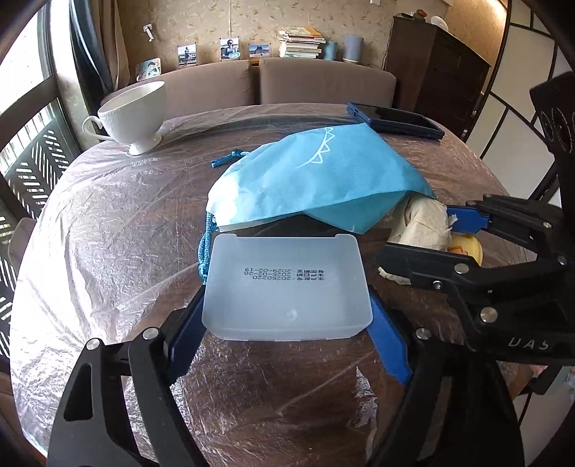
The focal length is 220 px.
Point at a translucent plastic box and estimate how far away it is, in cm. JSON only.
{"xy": [288, 287], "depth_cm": 10.1}
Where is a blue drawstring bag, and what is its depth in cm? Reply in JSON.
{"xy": [316, 180], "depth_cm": 10.7}
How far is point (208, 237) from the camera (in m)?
0.137
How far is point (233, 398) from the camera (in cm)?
8.7
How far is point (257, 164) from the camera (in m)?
0.116
